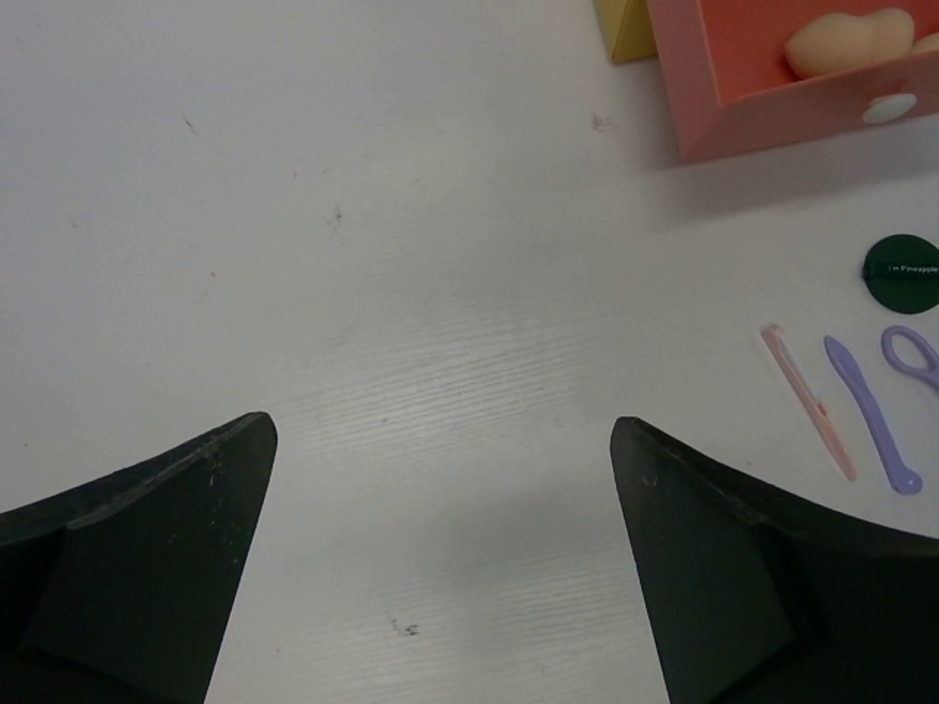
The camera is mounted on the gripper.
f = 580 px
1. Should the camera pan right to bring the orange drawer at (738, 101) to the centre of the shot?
Yes
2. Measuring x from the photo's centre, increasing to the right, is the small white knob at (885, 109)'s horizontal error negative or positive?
Positive
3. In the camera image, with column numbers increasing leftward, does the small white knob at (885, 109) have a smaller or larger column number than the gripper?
Smaller
